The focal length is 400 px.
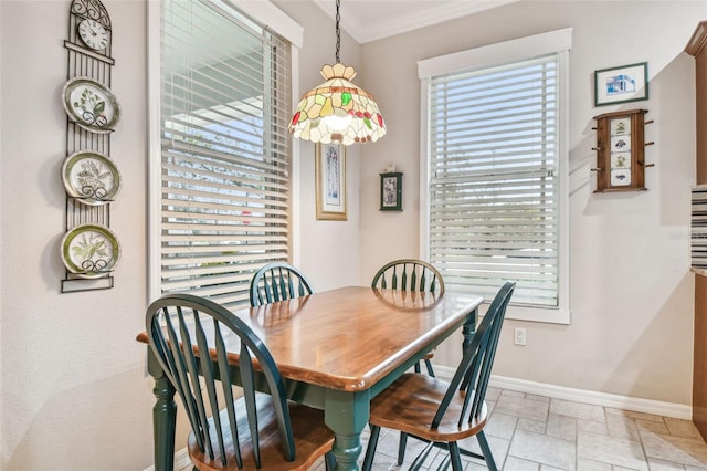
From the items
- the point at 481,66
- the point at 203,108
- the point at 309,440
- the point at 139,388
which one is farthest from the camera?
the point at 481,66

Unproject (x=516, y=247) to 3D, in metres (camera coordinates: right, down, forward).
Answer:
(1.17, 0.08, 2.84)

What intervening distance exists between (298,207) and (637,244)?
2182 mm

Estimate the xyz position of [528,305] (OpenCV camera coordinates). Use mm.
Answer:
(1238, 496, 2795)

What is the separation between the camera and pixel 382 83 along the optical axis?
3365mm

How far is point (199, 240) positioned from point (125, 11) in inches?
41.1

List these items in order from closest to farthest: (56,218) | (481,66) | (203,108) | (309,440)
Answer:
(309,440) < (56,218) < (203,108) < (481,66)

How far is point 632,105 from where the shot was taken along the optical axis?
2.48m

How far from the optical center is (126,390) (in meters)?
1.69

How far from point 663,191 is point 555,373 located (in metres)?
1.35

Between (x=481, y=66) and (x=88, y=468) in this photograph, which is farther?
(x=481, y=66)

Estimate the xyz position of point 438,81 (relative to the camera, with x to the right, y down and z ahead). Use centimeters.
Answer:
(67, -122, 313)

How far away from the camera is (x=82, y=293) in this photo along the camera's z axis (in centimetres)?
153

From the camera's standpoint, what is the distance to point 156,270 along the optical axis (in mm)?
1776

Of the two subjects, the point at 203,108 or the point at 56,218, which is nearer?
the point at 56,218

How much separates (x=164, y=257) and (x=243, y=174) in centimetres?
69

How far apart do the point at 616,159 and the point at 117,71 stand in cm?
279

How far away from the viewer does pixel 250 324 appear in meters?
1.51

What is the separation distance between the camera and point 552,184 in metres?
2.73

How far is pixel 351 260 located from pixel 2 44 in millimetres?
2485

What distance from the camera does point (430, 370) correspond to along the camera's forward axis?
7.96 ft

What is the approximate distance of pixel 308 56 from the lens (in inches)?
111

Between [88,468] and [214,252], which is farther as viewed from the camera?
[214,252]
